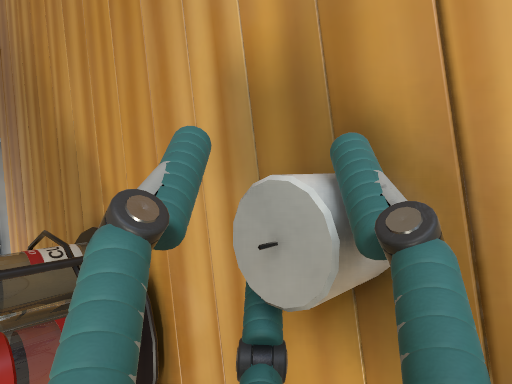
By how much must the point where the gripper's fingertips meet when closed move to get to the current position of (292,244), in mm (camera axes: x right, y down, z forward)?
(7, 13, -19)

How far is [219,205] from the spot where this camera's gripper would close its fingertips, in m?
0.084

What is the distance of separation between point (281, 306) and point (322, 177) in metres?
0.044

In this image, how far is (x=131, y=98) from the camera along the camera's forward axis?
10.71 inches

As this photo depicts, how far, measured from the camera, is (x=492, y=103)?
0.117 meters

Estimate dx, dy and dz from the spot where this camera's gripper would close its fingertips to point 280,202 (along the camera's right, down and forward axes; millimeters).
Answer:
(3, 0, -16)

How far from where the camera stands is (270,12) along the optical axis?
0.177 metres

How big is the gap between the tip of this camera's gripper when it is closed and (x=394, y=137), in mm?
55

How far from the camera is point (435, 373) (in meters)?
0.059

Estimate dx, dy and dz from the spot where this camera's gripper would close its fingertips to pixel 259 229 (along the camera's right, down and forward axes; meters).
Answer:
(-0.003, 0.010, -0.010)

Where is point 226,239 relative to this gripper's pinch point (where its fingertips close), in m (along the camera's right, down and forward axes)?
(-0.021, 0.024, 0.077)

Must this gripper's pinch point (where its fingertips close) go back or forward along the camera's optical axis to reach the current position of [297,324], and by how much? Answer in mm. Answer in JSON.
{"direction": "forward", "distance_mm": 45}

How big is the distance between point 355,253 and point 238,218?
0.135 ft

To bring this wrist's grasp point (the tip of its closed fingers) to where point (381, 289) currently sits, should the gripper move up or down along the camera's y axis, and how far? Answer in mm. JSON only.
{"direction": "down", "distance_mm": 36}

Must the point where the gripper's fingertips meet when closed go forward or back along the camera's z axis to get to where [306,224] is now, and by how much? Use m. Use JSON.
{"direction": "back", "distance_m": 0.023}

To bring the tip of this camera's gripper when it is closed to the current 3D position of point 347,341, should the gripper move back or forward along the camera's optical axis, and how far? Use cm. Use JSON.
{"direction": "forward", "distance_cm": 2.7}

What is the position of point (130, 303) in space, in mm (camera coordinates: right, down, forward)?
(-24, 21, 69)

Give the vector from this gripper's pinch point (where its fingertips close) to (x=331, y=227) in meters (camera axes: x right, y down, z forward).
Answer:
(0.017, 0.007, -0.028)

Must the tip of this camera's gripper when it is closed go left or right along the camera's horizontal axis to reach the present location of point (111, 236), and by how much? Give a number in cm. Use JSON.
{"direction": "left", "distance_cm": 3.5}

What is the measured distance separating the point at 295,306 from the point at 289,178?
3.9 cm
